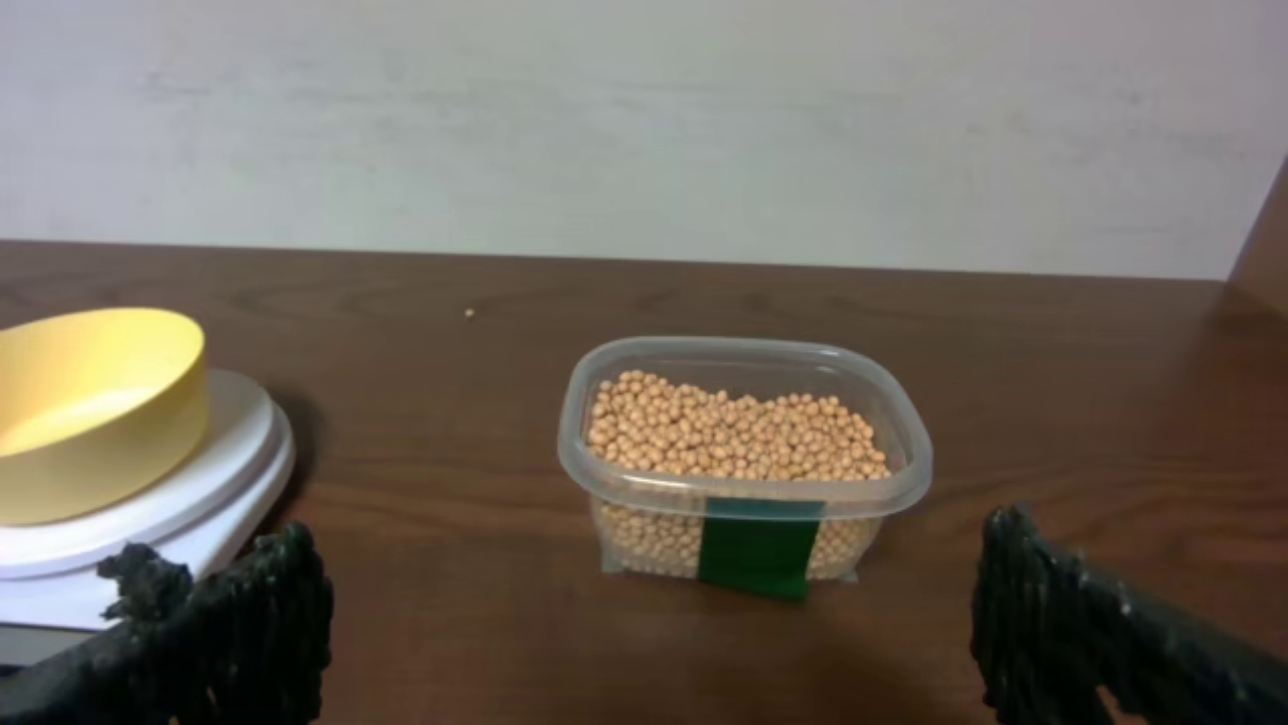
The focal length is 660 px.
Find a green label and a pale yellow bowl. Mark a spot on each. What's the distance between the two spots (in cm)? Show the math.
Green label: pixel (753, 556), depth ≈ 27.8 cm
Pale yellow bowl: pixel (113, 389), depth ≈ 33.0 cm
Offset across the image ≈ 32.4 cm
Depth offset = 33.0 - 27.8 = 5.2 cm
Distance = √(offset across the image² + depth offset²) = √(32.4² + 5.2²) = 32.8 cm
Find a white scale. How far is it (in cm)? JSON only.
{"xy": [194, 514], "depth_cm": 28.7}
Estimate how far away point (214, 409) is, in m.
0.337
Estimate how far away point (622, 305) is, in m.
0.536
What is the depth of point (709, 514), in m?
0.254
